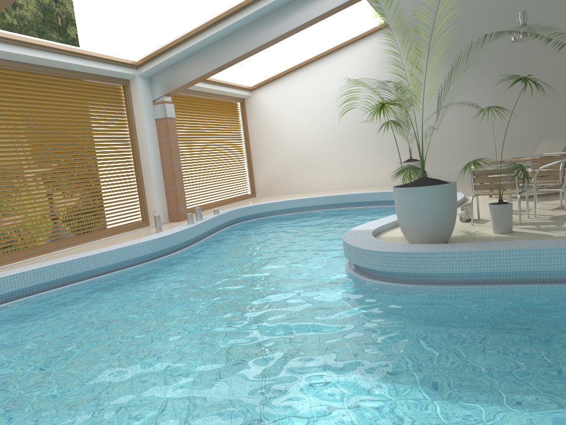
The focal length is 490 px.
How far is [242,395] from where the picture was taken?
9.38ft

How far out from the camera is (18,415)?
2.93 metres

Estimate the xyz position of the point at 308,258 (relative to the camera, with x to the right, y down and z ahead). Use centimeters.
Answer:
(33, 61, 647)

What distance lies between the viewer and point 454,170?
12.9 meters

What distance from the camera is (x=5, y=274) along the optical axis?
5.86 metres

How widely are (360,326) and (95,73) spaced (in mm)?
7471

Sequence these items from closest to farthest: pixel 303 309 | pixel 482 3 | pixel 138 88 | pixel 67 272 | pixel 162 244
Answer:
pixel 303 309
pixel 67 272
pixel 162 244
pixel 138 88
pixel 482 3

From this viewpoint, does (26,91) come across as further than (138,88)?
No

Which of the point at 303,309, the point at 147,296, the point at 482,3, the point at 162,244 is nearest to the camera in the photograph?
the point at 303,309

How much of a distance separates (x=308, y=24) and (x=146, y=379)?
740cm

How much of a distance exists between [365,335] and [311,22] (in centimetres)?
691

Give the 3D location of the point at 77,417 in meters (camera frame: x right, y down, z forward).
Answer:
(-1.19, 1.18, 2.82)

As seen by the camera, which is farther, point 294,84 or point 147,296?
point 294,84

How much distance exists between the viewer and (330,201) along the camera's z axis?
11785mm

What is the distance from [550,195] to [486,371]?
6.20 metres

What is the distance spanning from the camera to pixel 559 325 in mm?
3369

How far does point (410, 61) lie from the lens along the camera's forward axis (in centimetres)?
475

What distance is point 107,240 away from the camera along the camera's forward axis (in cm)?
866

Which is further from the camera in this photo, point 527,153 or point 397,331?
point 527,153

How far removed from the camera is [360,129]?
1371 centimetres

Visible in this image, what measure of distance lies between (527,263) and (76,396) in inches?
146

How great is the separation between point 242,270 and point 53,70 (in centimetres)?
495

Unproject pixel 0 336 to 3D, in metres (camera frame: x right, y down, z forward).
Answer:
(-2.63, 1.15, 4.57)
